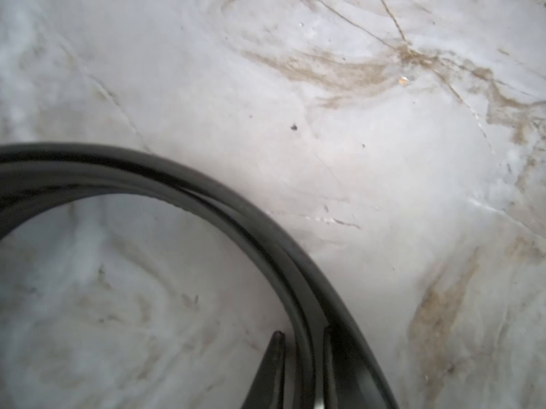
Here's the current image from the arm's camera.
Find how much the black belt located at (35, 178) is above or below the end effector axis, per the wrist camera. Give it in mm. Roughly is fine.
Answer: 63 mm up.
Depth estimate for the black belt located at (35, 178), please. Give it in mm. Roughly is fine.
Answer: 79 mm.
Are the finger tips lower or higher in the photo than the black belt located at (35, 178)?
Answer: Lower.
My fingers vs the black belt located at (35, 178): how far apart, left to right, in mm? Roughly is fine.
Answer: 90 mm left.
